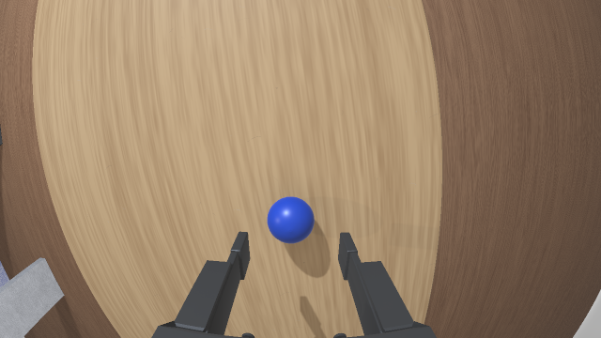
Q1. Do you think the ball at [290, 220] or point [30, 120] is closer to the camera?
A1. the ball at [290, 220]

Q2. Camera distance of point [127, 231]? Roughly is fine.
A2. roughly 245 millimetres

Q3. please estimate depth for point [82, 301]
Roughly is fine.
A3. roughly 1019 millimetres

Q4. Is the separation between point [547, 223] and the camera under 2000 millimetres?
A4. yes

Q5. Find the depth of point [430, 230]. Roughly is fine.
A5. roughly 253 millimetres

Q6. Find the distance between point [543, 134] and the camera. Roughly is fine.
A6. roughly 838 millimetres

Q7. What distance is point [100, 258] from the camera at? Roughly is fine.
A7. roughly 255 millimetres

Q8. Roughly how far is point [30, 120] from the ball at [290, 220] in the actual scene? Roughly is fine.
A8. roughly 1602 millimetres

